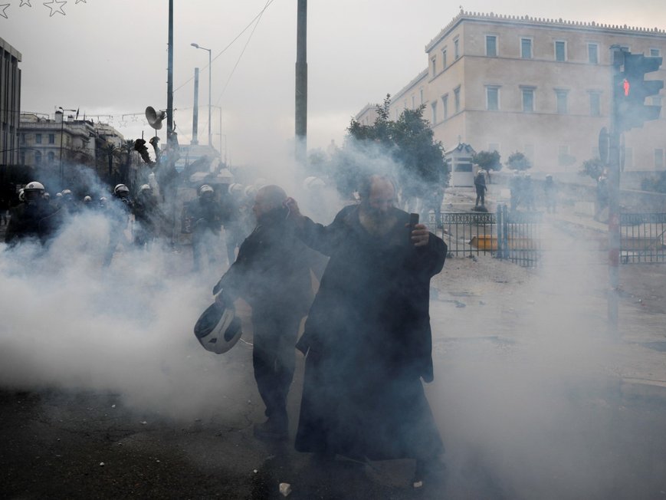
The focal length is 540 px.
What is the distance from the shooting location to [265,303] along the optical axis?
3799 millimetres

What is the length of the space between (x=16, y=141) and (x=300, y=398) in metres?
31.2

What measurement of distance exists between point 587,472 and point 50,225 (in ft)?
22.2

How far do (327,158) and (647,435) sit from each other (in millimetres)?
7237

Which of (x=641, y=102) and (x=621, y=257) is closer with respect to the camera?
(x=641, y=102)

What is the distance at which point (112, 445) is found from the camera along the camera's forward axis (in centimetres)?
335

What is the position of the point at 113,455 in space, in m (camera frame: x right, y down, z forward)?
(-1.29, 1.21, 3.21)

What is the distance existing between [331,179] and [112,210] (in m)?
4.22

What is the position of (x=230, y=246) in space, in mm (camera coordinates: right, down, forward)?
(-1862, -63, 9861)

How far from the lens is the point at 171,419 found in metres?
3.73

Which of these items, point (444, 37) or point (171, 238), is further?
point (444, 37)

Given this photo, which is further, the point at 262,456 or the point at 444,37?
the point at 444,37

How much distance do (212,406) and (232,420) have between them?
29 centimetres

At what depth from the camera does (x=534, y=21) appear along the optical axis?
1020 inches

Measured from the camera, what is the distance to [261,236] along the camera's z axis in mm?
3794

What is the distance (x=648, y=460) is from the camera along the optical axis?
3.19 m

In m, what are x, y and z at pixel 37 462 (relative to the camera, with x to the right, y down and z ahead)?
(-1.67, 1.20, 3.09)

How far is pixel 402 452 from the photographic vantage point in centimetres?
301

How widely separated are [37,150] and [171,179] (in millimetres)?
33323

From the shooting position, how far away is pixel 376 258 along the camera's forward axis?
3.09 meters

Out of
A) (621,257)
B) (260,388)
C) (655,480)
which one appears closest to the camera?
(655,480)

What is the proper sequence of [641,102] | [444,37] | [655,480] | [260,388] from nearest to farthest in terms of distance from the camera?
[655,480], [260,388], [641,102], [444,37]

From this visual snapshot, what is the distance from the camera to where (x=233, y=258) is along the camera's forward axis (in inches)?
400
